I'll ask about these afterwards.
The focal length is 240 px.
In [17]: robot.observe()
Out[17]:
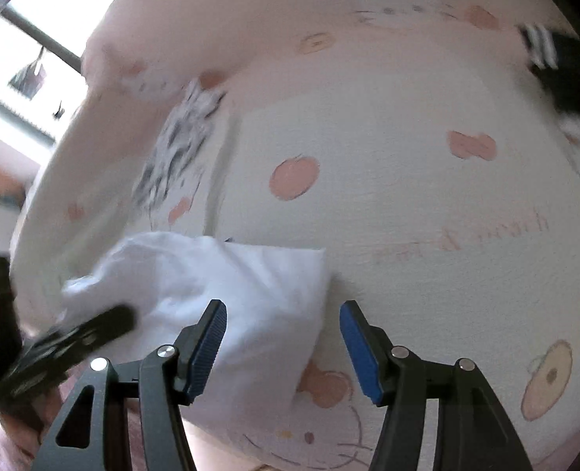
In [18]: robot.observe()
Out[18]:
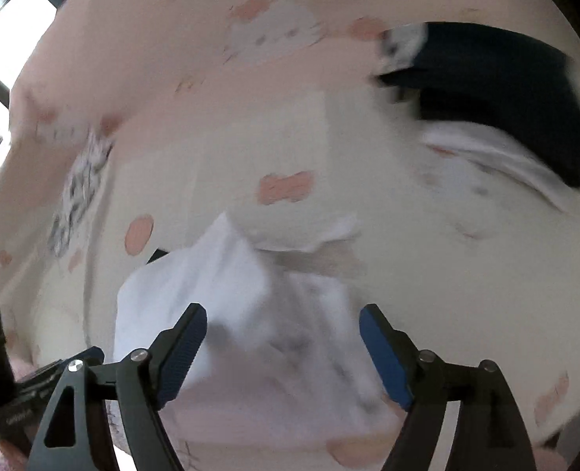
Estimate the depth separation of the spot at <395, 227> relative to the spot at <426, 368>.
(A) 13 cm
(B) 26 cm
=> A
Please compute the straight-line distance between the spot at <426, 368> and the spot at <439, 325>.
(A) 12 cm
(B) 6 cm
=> A
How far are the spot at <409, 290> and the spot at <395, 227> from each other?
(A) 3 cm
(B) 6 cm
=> B
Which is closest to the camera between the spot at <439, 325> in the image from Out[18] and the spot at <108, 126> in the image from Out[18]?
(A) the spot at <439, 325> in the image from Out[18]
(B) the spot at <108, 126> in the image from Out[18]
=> A
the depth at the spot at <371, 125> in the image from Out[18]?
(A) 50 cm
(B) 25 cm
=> B
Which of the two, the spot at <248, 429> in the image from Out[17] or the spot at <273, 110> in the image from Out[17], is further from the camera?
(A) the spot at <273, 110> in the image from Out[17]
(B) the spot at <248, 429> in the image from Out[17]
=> A
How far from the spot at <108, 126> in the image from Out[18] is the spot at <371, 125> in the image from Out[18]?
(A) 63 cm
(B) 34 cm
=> A
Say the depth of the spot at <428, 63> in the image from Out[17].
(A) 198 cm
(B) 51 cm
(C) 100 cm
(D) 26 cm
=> D
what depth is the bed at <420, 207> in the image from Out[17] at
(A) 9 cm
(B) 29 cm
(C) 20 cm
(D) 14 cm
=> C
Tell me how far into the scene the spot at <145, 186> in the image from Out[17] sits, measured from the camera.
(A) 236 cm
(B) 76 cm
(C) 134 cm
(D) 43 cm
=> D
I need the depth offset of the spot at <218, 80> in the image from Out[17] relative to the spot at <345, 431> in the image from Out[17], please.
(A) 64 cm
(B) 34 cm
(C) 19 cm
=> B
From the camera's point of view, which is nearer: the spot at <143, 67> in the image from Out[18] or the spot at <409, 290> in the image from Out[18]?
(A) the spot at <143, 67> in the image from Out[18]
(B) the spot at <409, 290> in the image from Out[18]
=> B
